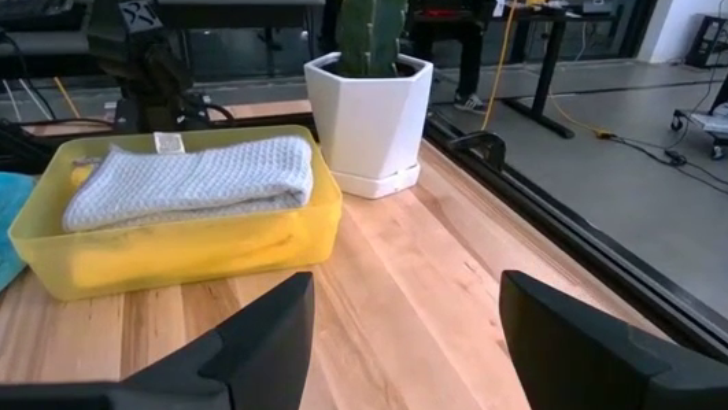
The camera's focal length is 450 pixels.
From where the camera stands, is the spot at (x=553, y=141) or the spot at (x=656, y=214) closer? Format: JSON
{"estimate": "spot at (x=656, y=214)"}
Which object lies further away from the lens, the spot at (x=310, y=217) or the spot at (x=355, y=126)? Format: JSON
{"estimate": "spot at (x=355, y=126)"}
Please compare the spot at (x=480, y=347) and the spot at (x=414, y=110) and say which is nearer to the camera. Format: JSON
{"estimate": "spot at (x=480, y=347)"}
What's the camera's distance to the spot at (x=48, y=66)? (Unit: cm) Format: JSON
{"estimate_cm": 79.2}
